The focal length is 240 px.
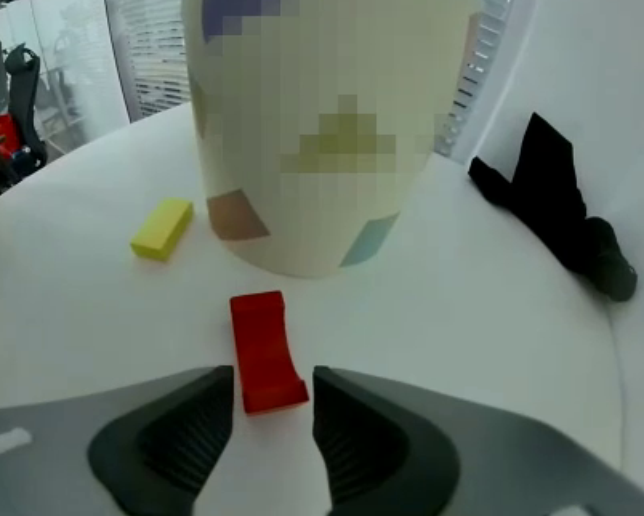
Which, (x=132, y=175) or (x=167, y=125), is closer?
(x=132, y=175)

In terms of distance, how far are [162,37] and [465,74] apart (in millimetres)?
781

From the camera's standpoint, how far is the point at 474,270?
230 mm

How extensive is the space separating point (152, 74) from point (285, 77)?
881 mm

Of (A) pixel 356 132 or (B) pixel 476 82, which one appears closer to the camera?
(A) pixel 356 132

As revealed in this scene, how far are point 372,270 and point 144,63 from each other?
948 mm

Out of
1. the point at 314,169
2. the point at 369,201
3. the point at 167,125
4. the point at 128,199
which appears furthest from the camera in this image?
the point at 167,125

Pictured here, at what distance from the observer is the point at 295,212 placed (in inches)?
5.23

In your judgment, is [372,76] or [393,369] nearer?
[372,76]

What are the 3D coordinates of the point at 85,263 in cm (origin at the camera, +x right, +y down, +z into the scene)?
(-18.9, 0.7, 14.0)

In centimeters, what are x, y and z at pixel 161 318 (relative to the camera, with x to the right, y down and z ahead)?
(-10.4, 4.1, 13.5)

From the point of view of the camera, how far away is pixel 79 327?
0.364ft

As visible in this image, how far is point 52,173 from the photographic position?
195mm

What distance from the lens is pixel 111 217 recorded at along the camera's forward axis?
17.6 cm

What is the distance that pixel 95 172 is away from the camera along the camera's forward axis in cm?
21.2

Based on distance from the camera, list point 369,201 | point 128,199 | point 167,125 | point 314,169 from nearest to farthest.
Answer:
point 314,169 < point 369,201 < point 128,199 < point 167,125

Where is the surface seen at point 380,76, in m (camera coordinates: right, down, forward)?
(0.026, -0.071, 0.083)

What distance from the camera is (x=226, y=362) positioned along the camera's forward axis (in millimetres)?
129

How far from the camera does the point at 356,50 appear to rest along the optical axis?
2.91 inches

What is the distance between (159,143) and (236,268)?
0.849ft

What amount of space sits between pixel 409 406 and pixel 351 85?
0.12m

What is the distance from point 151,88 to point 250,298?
0.94m

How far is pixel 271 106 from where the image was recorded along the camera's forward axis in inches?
3.60
